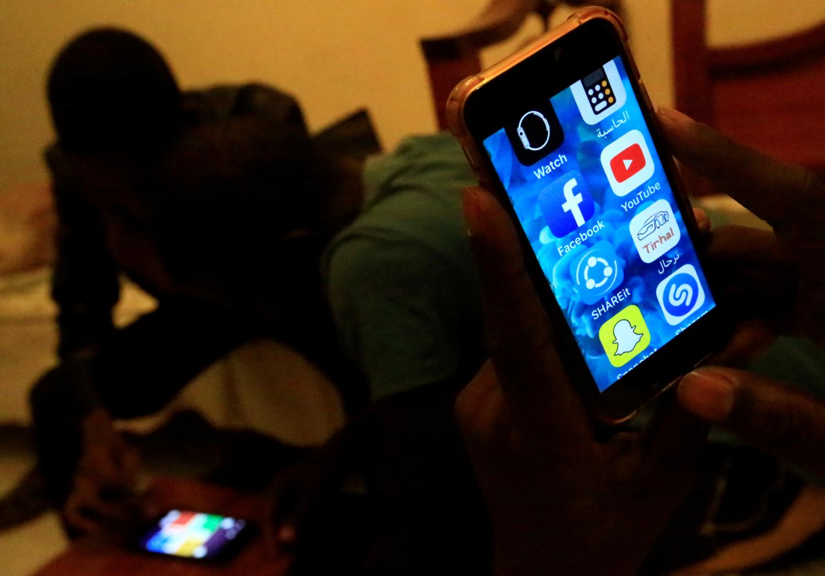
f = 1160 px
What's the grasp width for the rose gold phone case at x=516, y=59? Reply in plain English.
Side to side, the width of the rose gold phone case at x=516, y=59 is about 6 cm.

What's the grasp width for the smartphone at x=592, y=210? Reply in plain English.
Side to side, the width of the smartphone at x=592, y=210 is about 6 cm.

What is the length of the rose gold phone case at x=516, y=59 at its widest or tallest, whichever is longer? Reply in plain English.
Measured along its longest side, the rose gold phone case at x=516, y=59 is about 13 cm.

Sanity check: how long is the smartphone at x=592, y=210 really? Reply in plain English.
The longest measurement of the smartphone at x=592, y=210 is around 13 cm.

